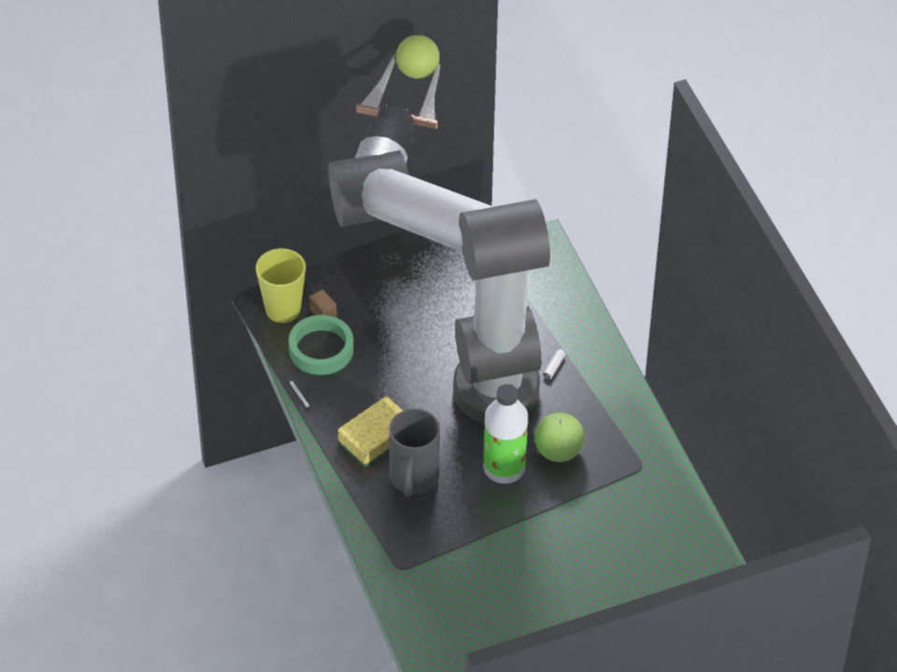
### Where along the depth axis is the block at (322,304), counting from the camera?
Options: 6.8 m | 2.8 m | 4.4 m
4.4 m

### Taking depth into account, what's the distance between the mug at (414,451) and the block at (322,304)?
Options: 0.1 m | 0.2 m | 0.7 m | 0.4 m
0.4 m

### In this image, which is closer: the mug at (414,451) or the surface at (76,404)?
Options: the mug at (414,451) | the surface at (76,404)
the mug at (414,451)

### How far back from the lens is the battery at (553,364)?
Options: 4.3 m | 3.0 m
4.3 m

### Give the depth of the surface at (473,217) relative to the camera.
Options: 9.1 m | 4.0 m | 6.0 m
4.0 m

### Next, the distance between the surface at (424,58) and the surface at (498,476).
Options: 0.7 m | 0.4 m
0.7 m

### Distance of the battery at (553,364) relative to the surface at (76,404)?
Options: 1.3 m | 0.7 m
1.3 m

